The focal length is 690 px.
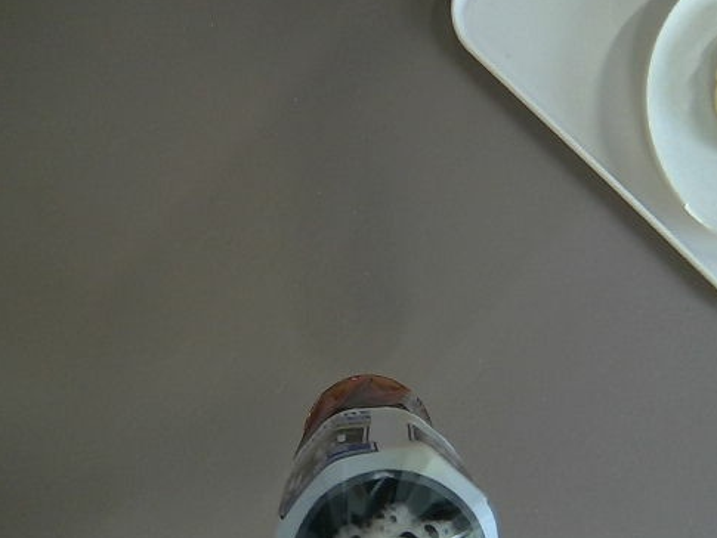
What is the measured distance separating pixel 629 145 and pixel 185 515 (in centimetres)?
38.7

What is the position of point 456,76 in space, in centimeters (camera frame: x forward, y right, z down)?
(46.6, 6.6, -13.1)

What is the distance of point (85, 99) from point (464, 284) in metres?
0.28

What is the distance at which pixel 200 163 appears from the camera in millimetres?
448

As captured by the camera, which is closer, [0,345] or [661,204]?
[0,345]

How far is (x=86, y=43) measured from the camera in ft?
1.44

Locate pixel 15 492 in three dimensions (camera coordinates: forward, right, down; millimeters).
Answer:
(435, -218, 143)

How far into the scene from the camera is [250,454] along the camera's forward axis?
45.2 centimetres

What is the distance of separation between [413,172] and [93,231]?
21.2 centimetres

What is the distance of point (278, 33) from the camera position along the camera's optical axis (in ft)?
1.49

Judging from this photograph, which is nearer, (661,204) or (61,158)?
(61,158)

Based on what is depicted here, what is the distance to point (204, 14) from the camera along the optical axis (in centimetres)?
44.8

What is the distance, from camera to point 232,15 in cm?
45.0

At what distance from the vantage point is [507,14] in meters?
0.47

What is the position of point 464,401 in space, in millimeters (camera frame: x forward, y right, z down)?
(468, 72, 90)

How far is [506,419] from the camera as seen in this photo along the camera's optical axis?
0.47 m

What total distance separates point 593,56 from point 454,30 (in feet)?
0.32

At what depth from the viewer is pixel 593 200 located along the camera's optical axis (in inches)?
18.68

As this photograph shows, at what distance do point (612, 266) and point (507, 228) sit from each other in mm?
79

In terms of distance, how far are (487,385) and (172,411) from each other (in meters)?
0.21
